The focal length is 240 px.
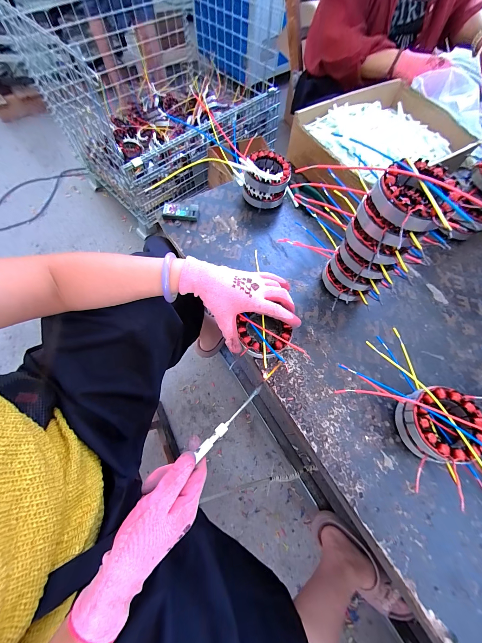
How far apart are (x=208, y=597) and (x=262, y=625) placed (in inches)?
4.40

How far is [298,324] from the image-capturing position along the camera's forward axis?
355mm

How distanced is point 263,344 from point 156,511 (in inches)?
8.78

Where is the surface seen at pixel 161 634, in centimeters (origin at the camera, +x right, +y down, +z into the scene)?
(-9.5, 37.5, 29.0)

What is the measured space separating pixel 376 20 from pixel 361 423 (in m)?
1.028

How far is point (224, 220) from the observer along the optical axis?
1.582 ft

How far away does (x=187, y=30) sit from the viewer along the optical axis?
3.946ft

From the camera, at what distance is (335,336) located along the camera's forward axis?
40.1 centimetres

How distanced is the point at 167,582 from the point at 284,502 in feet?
1.755

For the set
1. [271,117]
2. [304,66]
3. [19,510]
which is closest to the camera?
[19,510]

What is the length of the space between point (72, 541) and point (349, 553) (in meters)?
0.566

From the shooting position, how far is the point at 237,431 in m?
0.838

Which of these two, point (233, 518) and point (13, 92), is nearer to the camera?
point (233, 518)

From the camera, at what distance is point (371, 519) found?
30.2cm

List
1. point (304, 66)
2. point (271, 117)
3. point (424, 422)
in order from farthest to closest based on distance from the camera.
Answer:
point (271, 117), point (304, 66), point (424, 422)

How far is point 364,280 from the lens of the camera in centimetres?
37.1

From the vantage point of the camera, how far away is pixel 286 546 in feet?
2.360

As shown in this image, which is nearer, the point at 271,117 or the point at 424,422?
the point at 424,422

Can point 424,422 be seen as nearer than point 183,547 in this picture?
Yes

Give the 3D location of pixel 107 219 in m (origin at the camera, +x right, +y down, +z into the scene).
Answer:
(-0.690, -0.528, 1.253)

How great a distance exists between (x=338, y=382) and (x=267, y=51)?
5.140ft

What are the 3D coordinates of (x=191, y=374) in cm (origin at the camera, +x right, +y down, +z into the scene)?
(-18.9, 20.2, 91.9)

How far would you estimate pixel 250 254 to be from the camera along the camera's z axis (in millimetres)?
455
